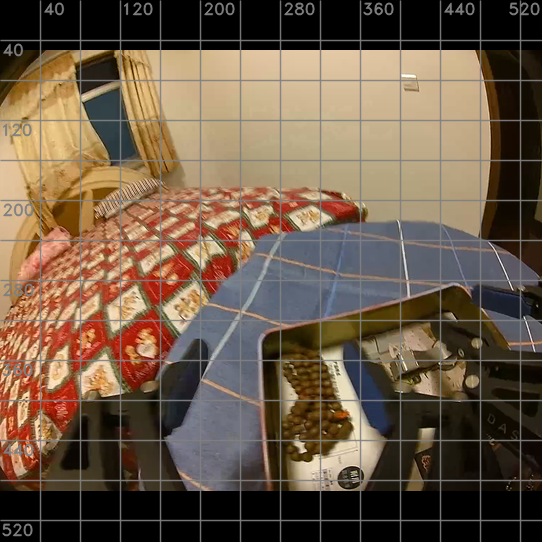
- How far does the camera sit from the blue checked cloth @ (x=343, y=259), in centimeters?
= 28.9
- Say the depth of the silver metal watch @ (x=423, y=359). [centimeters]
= 14.1
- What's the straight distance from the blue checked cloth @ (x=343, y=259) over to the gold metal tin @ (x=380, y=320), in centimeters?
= 12.8
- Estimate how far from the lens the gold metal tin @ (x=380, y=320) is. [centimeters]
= 17.5
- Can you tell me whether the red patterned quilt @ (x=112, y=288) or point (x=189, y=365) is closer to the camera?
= point (x=189, y=365)
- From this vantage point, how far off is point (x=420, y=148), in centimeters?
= 86.4
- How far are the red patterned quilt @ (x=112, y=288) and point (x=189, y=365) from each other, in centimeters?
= 40.2
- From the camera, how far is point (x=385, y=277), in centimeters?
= 25.3
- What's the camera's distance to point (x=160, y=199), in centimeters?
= 118.7
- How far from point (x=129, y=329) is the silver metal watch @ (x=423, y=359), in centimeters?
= 36.5
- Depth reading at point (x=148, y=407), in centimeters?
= 5.8
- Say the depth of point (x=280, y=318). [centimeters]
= 23.5
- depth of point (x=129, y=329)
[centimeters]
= 27.2
